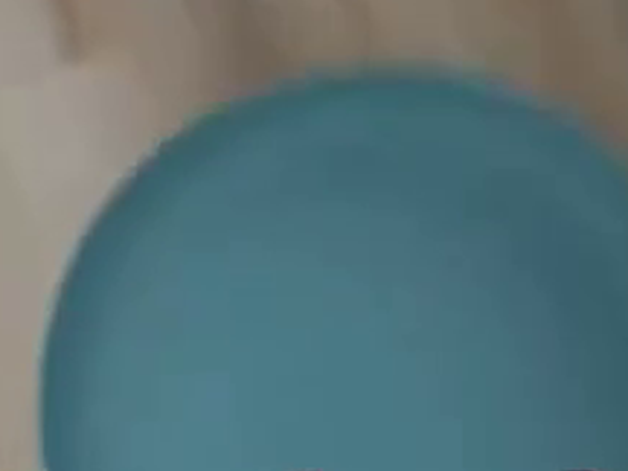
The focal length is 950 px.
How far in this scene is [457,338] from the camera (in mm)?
277

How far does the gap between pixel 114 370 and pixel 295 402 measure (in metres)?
0.055

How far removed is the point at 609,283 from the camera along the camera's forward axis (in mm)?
277

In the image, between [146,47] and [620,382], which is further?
[146,47]

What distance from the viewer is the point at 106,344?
28.4 cm

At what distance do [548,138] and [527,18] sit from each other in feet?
0.159

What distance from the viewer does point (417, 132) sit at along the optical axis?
296 millimetres

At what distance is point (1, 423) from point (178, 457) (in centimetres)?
5.7

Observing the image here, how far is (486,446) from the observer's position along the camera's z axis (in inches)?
10.44

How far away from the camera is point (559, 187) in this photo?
285mm

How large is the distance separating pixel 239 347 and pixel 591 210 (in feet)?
0.372

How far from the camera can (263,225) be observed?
29.3 centimetres

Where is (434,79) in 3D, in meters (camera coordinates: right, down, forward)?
(0.038, -0.047, 0.294)

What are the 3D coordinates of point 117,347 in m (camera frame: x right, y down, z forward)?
(-0.059, 0.034, 0.284)

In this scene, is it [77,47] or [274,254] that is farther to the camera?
[77,47]

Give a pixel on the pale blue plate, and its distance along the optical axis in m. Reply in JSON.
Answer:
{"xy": [385, 370], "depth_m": 0.276}

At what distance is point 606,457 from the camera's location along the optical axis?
0.854ft
